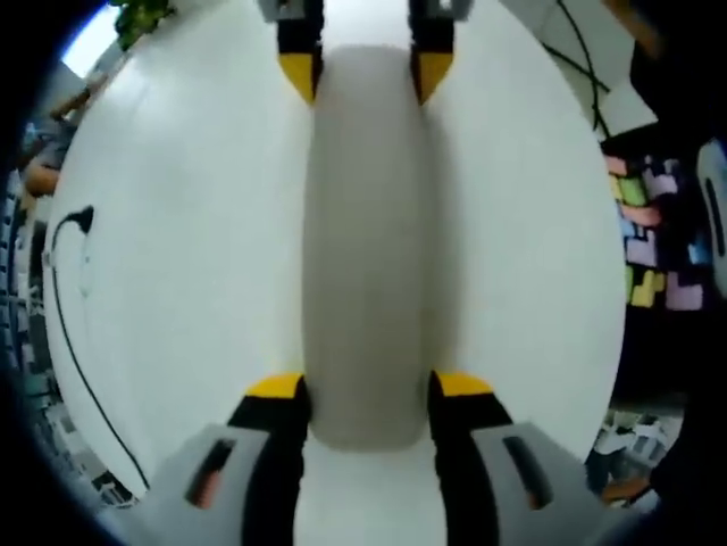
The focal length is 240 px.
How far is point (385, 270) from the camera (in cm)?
9.0
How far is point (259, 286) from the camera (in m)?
0.123
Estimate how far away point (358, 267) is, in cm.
9.0
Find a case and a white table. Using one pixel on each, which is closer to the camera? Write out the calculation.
Case: pixel (366, 239), depth: about 9.1 cm
White table: pixel (182, 262), depth: about 12.4 cm
Depths: 9.1 < 12.4
Answer: case
